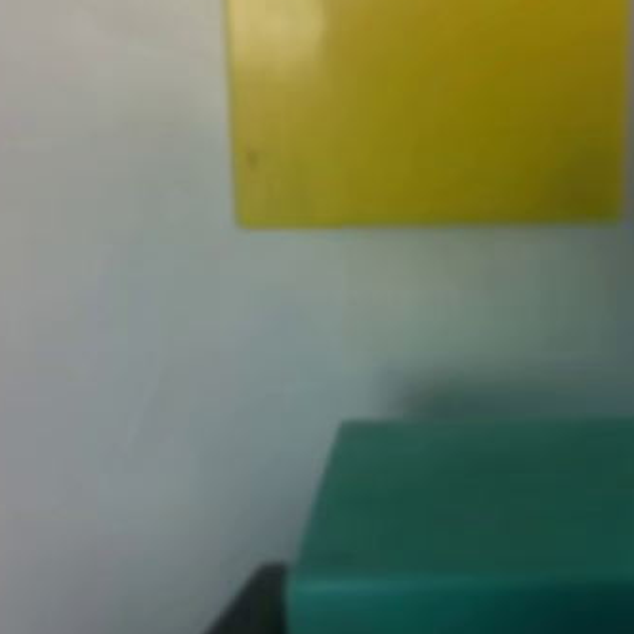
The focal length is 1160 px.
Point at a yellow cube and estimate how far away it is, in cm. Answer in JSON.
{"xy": [428, 44], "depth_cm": 11.8}
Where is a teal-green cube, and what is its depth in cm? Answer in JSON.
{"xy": [522, 589], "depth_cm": 10.2}
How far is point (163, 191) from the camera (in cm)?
15.3
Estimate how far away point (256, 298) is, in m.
0.157
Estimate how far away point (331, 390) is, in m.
0.161
